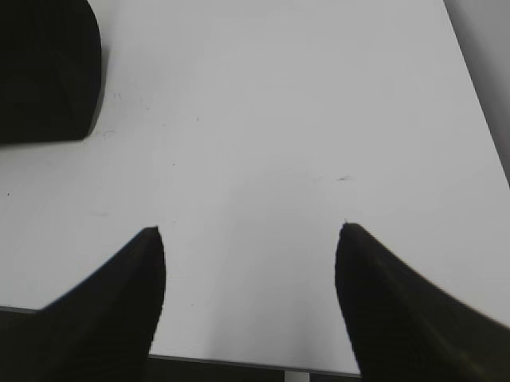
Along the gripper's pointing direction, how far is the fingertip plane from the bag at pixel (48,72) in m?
Approximately 0.239 m.
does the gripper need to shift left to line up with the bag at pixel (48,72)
Yes
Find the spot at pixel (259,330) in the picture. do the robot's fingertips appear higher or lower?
In the picture, the robot's fingertips appear higher than the spot at pixel (259,330).
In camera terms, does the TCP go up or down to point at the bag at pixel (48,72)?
Needs to go up.
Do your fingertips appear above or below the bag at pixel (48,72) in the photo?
The fingertips appear below the bag at pixel (48,72) in the photo.
